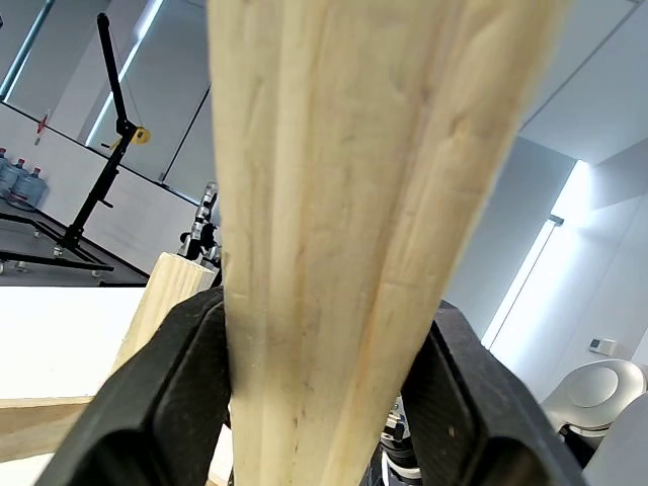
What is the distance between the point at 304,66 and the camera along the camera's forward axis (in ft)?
0.130

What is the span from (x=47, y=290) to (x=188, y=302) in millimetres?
666

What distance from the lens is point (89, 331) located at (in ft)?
1.646

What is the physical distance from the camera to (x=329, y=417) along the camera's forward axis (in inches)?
2.99

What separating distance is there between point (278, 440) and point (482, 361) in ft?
0.183

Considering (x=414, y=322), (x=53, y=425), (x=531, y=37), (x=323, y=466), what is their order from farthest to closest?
(x=53, y=425), (x=323, y=466), (x=414, y=322), (x=531, y=37)

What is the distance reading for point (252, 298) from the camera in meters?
0.061

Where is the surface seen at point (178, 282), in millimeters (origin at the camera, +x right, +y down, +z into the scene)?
(-113, 14, 239)

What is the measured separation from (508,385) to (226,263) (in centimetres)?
5.7

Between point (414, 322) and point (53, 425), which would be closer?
point (414, 322)

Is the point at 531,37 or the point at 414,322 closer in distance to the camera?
the point at 531,37

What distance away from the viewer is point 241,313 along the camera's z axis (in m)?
0.063

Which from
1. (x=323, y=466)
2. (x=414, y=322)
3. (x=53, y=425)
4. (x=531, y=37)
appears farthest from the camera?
(x=53, y=425)

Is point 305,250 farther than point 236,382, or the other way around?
point 236,382

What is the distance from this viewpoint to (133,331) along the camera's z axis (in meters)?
0.245

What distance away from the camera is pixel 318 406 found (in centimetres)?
7.4

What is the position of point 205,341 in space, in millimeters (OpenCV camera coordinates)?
(-25, 16, 66)

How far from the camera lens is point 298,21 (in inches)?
1.47

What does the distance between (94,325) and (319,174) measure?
2.053ft

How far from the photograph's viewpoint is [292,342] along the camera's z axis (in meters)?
0.065

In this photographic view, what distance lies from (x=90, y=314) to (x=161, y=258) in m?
0.436

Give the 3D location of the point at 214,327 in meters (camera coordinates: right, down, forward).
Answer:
(-0.025, 0.014, 0.069)

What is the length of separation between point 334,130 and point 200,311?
50mm
